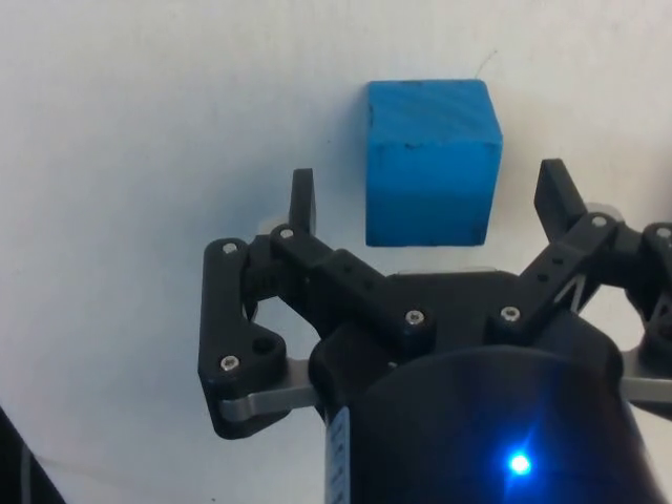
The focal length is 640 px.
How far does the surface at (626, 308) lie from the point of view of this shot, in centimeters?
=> 35.4
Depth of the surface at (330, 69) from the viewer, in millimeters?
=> 266
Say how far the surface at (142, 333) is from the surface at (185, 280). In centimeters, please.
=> 5.4
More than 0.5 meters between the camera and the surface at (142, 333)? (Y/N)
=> N
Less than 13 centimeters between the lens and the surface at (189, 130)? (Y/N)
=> N
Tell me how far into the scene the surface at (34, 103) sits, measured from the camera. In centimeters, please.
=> 28.0
